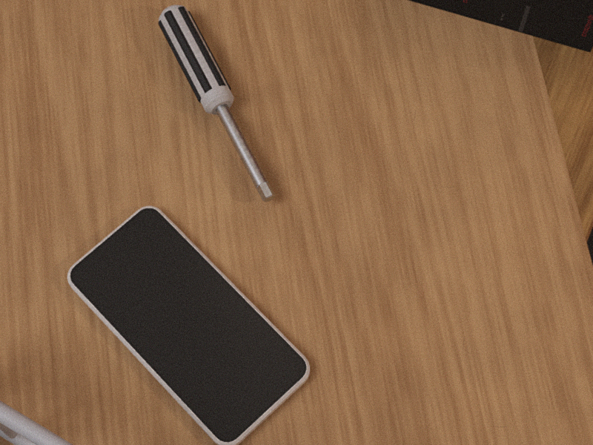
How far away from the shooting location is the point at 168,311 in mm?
720

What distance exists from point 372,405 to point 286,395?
0.167 feet

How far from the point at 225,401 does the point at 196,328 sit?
0.05 meters

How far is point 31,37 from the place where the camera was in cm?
79.9

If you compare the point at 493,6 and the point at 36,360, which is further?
the point at 493,6

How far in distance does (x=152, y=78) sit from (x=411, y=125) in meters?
0.17

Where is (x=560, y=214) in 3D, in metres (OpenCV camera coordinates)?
(0.164, -0.005, 0.751)

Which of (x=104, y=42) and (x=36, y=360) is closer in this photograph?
(x=36, y=360)

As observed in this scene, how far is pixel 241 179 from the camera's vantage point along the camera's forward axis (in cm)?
76.1

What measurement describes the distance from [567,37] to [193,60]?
243mm

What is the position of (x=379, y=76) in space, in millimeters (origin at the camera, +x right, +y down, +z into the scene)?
(54, -96, 787)

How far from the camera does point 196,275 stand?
728mm

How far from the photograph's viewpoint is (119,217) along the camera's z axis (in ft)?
2.46

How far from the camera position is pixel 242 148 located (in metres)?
0.75

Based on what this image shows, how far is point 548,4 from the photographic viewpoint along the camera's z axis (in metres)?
0.76

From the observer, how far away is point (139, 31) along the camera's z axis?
80.1cm
